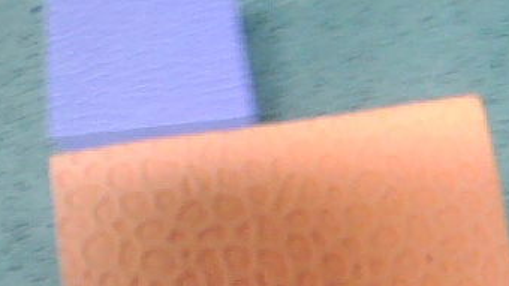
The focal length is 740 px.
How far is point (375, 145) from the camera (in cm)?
9.1
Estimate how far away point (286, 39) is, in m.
0.287
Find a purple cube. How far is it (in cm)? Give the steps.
Location: (145, 41)
Edge pixels: (47, 65), (243, 38)
Apparent size = sqrt((243 - 47)**2 + (65 - 38)**2) = 198 px
Physical size ~ 5.7 cm
Distance from the camera = focal length * physical size / apparent size = 740 * 5.7 / 198 = 21.3 cm
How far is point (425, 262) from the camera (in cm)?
8.7
